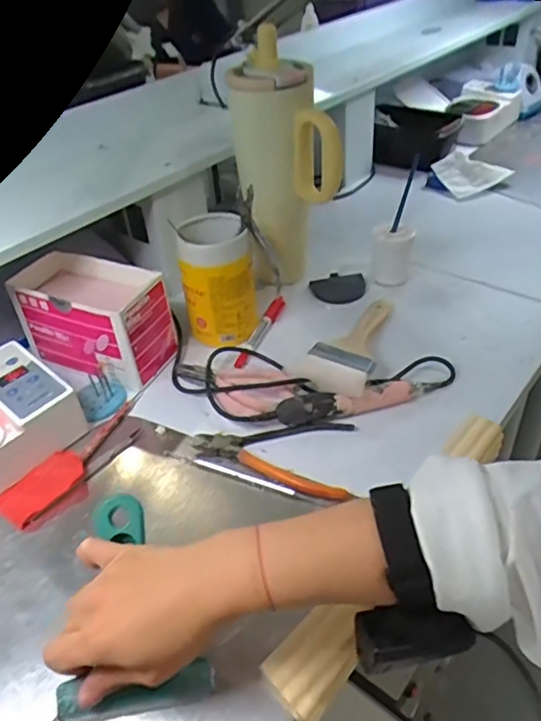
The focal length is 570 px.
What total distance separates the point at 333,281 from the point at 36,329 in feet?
1.188

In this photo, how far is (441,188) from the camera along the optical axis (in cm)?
88.6

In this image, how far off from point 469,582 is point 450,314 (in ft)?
1.310

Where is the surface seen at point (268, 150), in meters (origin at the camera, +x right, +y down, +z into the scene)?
(-0.002, -0.227, 0.616)

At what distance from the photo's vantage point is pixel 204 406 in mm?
585

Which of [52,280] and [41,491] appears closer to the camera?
[41,491]

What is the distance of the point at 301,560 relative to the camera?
1.094 feet

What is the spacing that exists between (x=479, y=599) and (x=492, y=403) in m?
0.326

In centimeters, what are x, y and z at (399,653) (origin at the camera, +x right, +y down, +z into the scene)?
(7.7, 17.5, 33.9)

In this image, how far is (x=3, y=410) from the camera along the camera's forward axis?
52.4cm

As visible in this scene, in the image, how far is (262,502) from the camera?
49.9 centimetres

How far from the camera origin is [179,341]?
656 millimetres

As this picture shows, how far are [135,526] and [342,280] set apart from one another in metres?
0.438

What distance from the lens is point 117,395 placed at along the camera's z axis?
604 millimetres

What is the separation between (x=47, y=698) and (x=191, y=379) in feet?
1.029

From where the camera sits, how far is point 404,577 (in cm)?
32.2

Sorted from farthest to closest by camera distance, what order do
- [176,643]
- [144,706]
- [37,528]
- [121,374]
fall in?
[121,374] → [37,528] → [144,706] → [176,643]

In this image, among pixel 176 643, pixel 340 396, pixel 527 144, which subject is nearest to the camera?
pixel 176 643

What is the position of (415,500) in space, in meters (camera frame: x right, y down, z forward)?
(0.084, 0.081, 0.331)

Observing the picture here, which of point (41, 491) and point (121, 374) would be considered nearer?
point (41, 491)

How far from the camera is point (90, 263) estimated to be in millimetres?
642

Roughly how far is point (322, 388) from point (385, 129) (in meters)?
0.620

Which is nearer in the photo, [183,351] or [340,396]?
[340,396]
